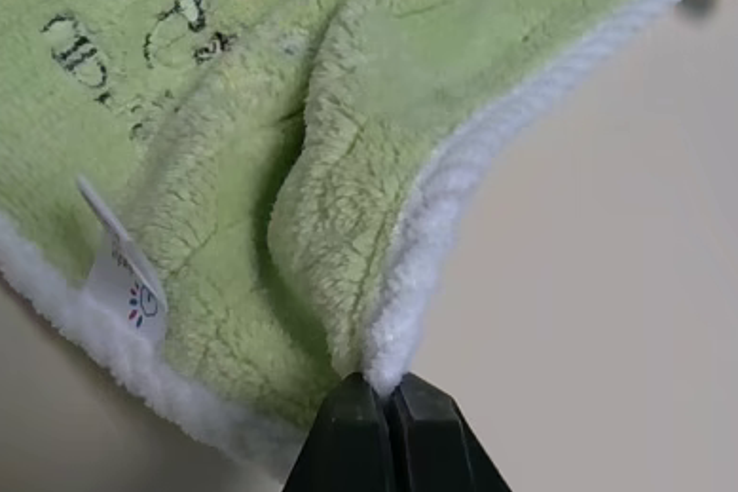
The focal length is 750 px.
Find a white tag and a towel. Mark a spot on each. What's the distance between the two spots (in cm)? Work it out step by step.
White tag: pixel (122, 282), depth ≈ 14.7 cm
Towel: pixel (209, 92), depth ≈ 16.2 cm
Offset in the image plane ≈ 4.4 cm
Depth offset = 16.2 − 14.7 = 1.5 cm
Total distance = √(offset in the image plane² + depth offset²) = √(4.4² + 1.5²) = 4.6 cm
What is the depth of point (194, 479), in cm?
17.8
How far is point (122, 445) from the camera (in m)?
0.175
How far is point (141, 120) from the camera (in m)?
0.164
